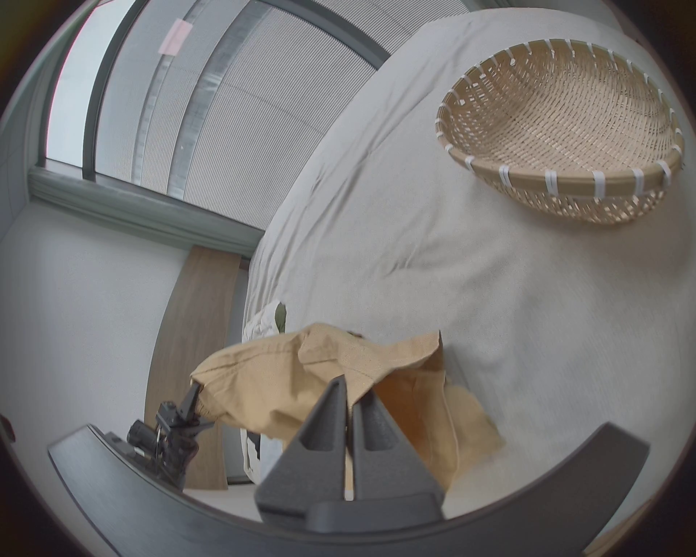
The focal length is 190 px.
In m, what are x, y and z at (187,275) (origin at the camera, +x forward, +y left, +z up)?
(1.014, 1.060, 0.025)

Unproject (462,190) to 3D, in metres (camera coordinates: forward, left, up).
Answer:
(0.200, -0.144, 0.110)

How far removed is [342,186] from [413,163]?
22.2 cm

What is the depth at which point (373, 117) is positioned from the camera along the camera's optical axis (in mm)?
454

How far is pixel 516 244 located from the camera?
138 millimetres

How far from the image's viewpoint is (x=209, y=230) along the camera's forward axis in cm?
110.1

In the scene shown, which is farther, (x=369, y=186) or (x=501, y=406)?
(x=369, y=186)

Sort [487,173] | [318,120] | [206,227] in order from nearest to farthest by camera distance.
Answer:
[487,173]
[318,120]
[206,227]

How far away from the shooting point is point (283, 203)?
1.072 metres

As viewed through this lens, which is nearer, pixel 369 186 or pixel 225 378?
pixel 225 378

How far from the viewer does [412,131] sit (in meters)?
0.303

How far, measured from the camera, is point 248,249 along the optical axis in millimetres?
1333

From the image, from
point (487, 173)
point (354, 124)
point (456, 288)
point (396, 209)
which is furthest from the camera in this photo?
point (354, 124)

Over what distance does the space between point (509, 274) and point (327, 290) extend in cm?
31.9

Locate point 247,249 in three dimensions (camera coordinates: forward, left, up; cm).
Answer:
(132.9, 77.0, 22.3)

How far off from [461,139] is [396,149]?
7.56 inches

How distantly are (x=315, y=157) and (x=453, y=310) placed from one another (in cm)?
94.4

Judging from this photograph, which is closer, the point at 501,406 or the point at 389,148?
the point at 501,406

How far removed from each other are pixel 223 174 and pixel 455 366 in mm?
1445

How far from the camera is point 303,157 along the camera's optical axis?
1.035 m

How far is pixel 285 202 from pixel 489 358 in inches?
44.29

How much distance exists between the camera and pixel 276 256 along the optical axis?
30.84 inches

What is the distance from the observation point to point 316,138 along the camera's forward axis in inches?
38.06
